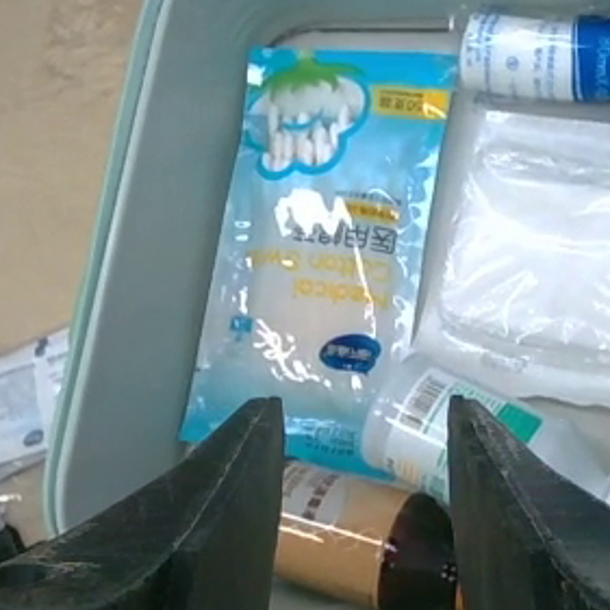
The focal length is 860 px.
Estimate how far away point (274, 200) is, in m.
0.359
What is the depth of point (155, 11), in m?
0.325
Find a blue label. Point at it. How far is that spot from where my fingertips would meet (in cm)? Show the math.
Where the fingertips would meet: at (361, 418), depth ≈ 14.9 cm
Blue label: at (354, 354), depth ≈ 33.9 cm
Ahead = object depth - fingertip depth = 33.9 - 14.9 = 19.0 cm
Right of the fingertips ≈ -0.4 cm
Down from the fingertips ≈ -0.2 cm
Total distance = √(ahead² + right² + down²) = √(19.0² + (-0.4)² + (-0.2)²) = 19.0 cm
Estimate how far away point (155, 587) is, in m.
0.069
